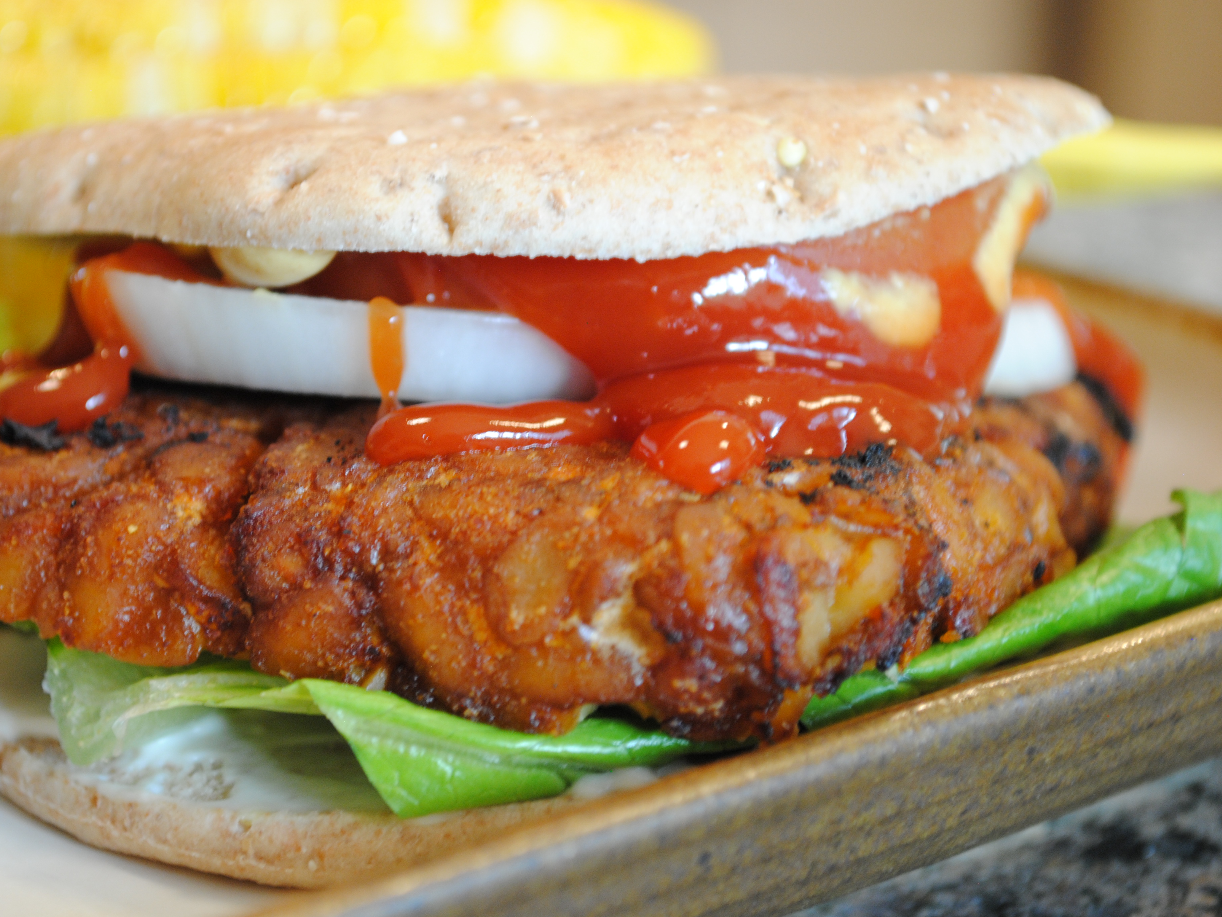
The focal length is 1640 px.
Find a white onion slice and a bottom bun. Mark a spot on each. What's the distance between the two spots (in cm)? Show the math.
White onion slice: at (431, 348), depth ≈ 14.8 cm
Bottom bun: at (203, 820), depth ≈ 14.1 cm
Offset in the image plane ≈ 4.5 cm
Depth offset = 14.8 - 14.1 = 0.7 cm
Distance = √(offset in the image plane² + depth offset²) = √(4.5² + 0.7²) = 4.6 cm
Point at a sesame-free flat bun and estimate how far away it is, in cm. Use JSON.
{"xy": [528, 168], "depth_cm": 13.6}
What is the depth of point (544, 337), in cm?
14.7
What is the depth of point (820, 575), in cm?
13.0
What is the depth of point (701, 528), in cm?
13.0
